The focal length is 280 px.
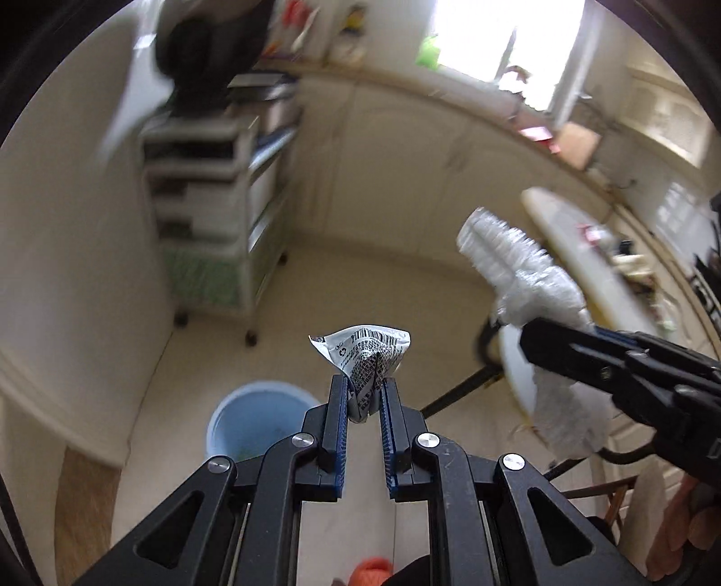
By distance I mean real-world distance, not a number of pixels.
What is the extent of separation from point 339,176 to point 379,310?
55.9 cm

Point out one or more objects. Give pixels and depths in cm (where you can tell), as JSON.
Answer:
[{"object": "tiled floor", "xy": [406, 293], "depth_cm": 122.7}, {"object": "crumpled silver wrapper", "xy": [364, 354], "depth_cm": 12.1}, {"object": "light blue bucket", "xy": [257, 419]}, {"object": "plastic wrap", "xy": [523, 289]}]

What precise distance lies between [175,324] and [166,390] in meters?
0.246

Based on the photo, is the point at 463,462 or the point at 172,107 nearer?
the point at 463,462

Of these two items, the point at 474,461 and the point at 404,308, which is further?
the point at 404,308

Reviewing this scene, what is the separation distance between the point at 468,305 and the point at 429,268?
26.3cm

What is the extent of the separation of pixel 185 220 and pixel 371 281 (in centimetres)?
80.8

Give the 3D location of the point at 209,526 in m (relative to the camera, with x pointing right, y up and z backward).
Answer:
(-0.034, -0.047, -0.043)

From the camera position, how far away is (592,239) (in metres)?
0.334

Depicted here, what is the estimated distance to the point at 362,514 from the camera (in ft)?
2.117

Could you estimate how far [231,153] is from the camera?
483 millimetres

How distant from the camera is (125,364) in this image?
21.42 inches

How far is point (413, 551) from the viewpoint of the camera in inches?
23.04

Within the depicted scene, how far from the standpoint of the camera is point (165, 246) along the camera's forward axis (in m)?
0.644

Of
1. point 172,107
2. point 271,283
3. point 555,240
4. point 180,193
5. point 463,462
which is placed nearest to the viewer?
point 463,462

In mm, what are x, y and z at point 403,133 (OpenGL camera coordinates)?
(151, 651, -856)

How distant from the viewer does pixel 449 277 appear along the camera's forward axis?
1.383 m

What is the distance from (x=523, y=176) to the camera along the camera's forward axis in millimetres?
908
